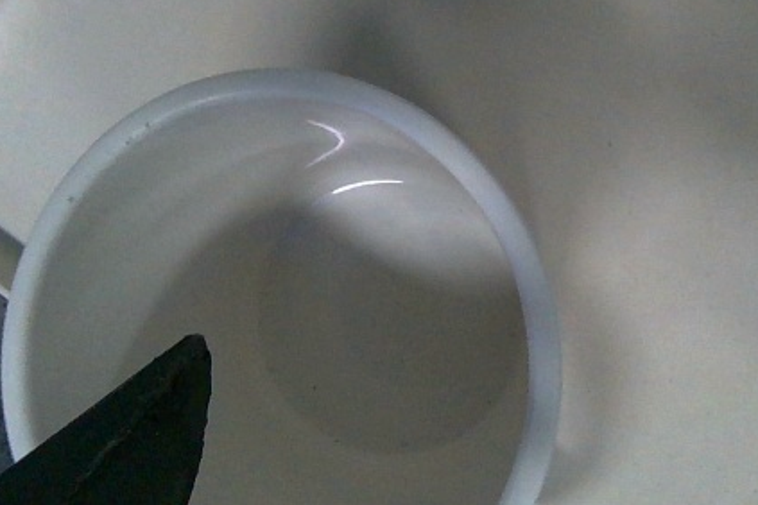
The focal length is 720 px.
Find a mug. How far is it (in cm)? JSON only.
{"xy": [282, 213], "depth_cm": 19.9}
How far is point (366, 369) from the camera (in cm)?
19.4
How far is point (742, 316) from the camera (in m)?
0.181
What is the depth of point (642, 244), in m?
0.187
